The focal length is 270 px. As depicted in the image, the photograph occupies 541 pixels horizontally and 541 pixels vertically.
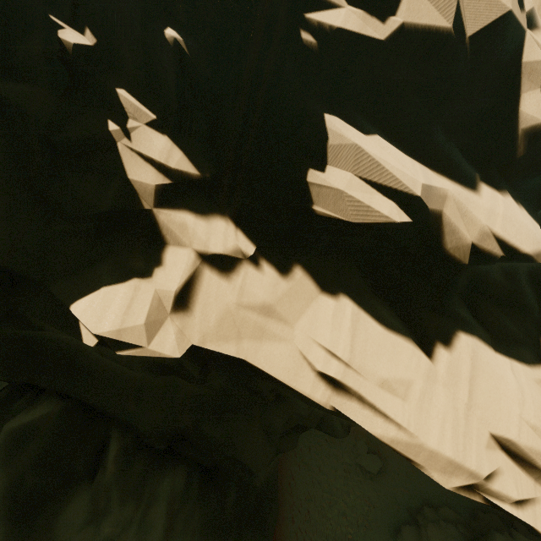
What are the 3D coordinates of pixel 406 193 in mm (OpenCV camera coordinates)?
(2492, -1421, 4969)

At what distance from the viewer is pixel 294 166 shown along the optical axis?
5297mm

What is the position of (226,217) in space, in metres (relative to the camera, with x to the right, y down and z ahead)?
(-0.95, -1.13, 5.77)

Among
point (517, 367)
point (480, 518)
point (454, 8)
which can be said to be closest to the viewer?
point (454, 8)

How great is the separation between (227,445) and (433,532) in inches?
650

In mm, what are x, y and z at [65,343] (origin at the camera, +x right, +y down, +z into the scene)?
(-6282, 2241, 8289)

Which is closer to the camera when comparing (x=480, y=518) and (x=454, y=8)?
(x=454, y=8)

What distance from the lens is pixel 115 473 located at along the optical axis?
8430 mm

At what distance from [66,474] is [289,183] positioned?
10.6 meters

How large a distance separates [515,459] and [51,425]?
12535 mm

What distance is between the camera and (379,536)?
16141 mm

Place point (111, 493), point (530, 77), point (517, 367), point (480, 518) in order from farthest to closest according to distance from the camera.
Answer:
point (480, 518) → point (111, 493) → point (517, 367) → point (530, 77)

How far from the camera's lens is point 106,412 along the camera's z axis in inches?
339

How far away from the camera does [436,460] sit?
600 centimetres

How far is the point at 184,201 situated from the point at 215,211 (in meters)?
0.65

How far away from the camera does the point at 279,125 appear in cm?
527

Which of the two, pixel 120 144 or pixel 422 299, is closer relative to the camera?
pixel 120 144

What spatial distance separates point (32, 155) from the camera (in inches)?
208

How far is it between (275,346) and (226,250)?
2.35m

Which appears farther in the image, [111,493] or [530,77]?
[111,493]

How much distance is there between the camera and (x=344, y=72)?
4.89m

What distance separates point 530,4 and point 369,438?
2397 cm

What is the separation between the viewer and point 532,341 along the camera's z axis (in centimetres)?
750
